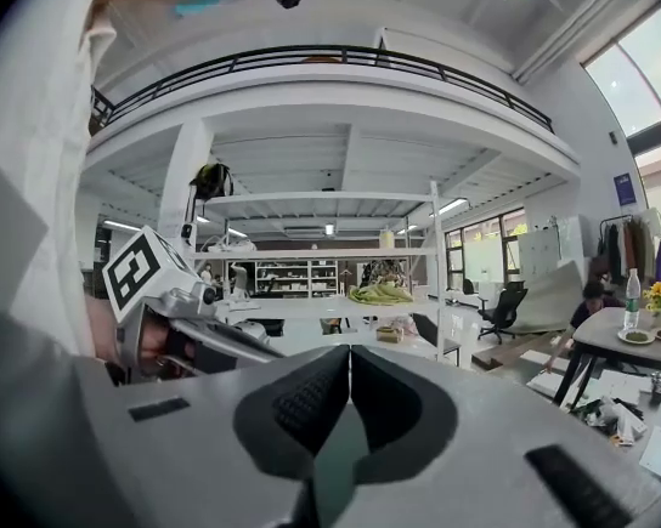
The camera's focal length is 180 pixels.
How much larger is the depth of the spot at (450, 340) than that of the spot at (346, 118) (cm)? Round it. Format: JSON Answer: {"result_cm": 44}
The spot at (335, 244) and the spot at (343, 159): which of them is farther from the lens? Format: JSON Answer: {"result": "spot at (335, 244)"}
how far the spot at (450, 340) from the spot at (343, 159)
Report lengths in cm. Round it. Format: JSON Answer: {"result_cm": 288}
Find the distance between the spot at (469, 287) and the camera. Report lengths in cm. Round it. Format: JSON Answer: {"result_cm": 461}
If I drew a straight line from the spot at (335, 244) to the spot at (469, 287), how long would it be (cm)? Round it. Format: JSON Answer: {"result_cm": 428}
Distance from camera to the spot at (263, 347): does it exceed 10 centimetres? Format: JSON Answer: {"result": true}
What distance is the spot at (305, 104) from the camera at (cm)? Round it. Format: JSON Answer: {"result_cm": 126}
